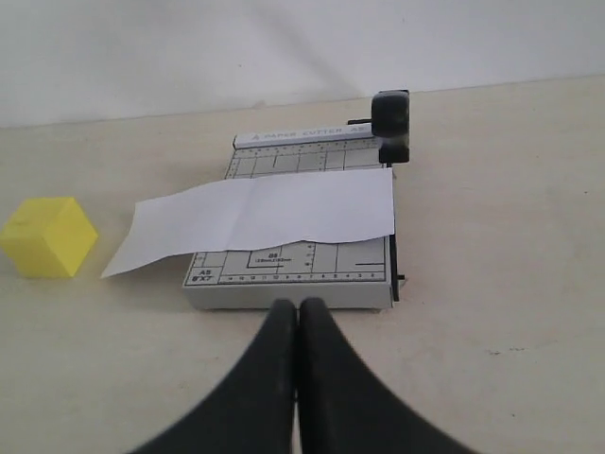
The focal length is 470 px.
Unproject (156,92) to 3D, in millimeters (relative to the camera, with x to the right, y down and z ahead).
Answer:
(-214, -165, 712)

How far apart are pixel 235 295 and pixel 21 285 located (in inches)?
10.30

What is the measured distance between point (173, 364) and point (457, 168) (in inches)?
13.61

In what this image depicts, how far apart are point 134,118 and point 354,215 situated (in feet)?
1.525

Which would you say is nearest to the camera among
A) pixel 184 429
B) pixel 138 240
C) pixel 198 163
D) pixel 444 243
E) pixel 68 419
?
pixel 184 429

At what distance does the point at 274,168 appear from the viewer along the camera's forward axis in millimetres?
508

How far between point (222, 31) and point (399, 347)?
18.32 inches

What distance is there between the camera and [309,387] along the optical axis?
0.286ft

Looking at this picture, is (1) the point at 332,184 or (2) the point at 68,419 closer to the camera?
(2) the point at 68,419

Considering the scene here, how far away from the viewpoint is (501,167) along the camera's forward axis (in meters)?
0.497

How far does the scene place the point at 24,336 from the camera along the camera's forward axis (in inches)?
17.60

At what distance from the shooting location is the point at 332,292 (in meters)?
0.381

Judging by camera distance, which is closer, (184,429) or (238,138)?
(184,429)

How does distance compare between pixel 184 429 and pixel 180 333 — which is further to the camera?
pixel 180 333

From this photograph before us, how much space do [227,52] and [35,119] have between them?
14.75 inches

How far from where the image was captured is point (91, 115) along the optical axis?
76.4 centimetres

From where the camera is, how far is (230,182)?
503mm

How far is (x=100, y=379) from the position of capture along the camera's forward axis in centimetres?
39.4

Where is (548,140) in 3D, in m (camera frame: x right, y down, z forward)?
(0.275, -0.066, 0.516)

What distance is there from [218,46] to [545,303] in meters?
0.502

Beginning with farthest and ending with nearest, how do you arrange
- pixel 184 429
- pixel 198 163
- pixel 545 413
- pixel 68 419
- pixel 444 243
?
pixel 198 163 > pixel 444 243 > pixel 68 419 > pixel 545 413 > pixel 184 429

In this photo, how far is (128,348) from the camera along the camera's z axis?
0.412 meters

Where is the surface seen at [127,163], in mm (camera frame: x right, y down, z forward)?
(-235, -52, 645)
